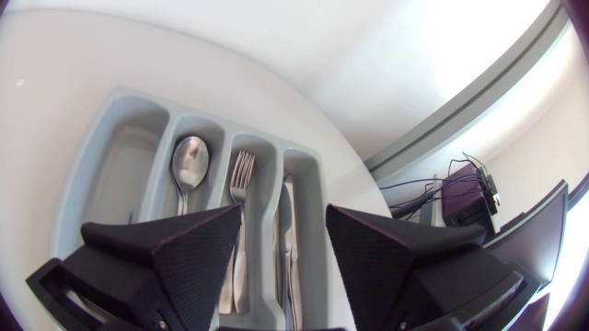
[request] How far into the scene is the spoon at (x=190, y=161), counting from the camera?
A) 0.22m
B) 0.08m
C) 0.14m
[reply] A)
[request] How far into the scene is point (x=176, y=89), counting from the camera?
A) 0.55m
B) 0.29m
C) 0.15m
[reply] B)
[request] How far into the scene is point (x=295, y=251), counting from the camera?
A) 0.14m
B) 0.44m
C) 0.24m
D) 0.08m
[reply] C)
[request] How far into the scene is point (x=418, y=184), counting from the camera?
A) 1.21m
B) 0.85m
[reply] B)
[request] How far into the scene is point (x=134, y=155), counting from the camera?
A) 0.20m
B) 0.11m
[reply] A)
[request] How far into the scene is point (x=128, y=216), counting from the camera?
A) 0.17m
B) 0.11m
C) 0.25m
[reply] A)
[request] Please verify whether the lens is less than 0.09m from point (x=121, y=118).
A) Yes
B) No
[reply] B)
